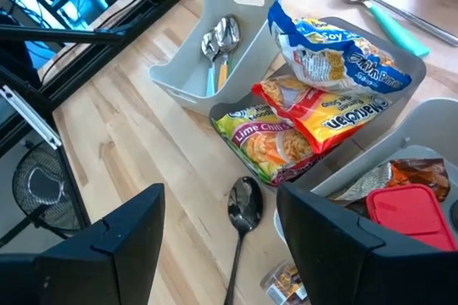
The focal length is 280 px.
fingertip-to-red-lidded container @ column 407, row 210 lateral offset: 15.3 centimetres to the right
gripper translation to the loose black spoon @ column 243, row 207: 4.2 centimetres to the right, then 12.5 centimetres down, then 19.0 centimetres forward
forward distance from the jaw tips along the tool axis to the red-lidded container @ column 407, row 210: 8.9 centimetres
